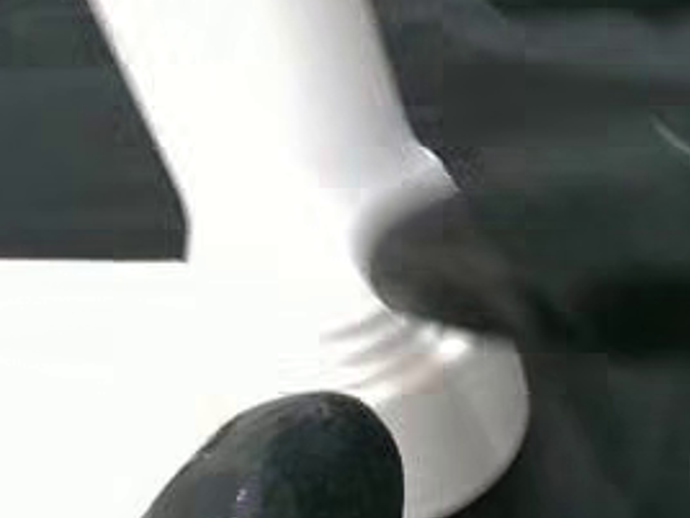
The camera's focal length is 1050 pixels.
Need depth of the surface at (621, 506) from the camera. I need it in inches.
7.6
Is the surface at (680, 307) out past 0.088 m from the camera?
yes
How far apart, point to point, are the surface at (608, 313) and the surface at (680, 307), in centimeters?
0.9
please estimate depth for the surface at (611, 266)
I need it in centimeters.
11.8
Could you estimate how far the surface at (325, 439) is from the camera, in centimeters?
8.8
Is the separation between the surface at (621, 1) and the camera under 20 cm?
yes
